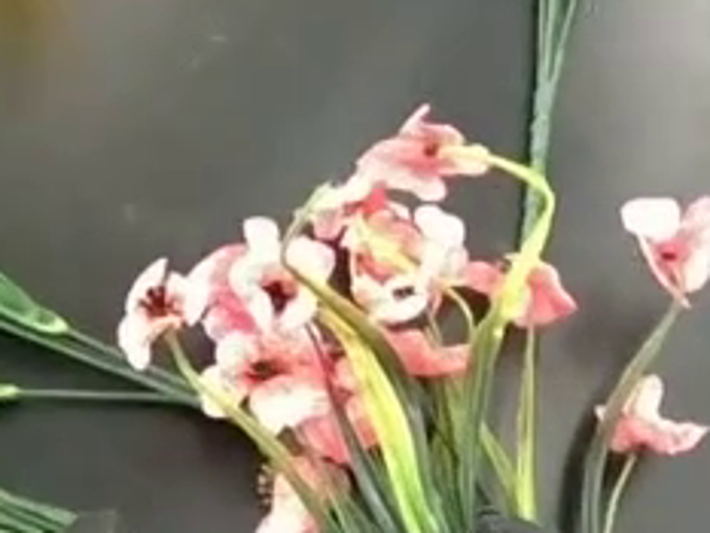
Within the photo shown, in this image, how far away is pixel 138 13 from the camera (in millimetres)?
368

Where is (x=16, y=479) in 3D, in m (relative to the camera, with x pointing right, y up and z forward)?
(-0.099, -0.062, 0.275)

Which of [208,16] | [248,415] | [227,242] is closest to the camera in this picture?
[248,415]

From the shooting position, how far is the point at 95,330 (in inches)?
11.91

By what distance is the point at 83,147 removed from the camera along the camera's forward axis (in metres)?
0.335

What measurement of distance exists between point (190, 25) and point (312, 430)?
17.0 centimetres

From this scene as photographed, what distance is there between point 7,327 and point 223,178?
0.091 m

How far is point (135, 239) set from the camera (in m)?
0.321

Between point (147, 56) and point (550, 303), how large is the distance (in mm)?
167

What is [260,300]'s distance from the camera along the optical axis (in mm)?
265

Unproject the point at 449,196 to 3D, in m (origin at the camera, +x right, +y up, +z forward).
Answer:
(0.030, 0.023, 0.346)

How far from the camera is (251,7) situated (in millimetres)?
376

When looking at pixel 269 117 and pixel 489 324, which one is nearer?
pixel 489 324

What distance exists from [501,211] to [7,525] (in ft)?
0.622

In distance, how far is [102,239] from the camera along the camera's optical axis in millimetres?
319

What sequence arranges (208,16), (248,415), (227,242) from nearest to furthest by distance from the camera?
(248,415) → (227,242) → (208,16)

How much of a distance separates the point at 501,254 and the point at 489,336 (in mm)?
63

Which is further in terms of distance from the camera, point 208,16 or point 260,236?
point 208,16

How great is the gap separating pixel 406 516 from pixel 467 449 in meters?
0.030

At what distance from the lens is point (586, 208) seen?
1.150ft

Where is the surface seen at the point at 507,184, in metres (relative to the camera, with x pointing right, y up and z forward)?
(0.050, 0.027, 0.351)

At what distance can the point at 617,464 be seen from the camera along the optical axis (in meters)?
0.306

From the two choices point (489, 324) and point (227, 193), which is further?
point (227, 193)
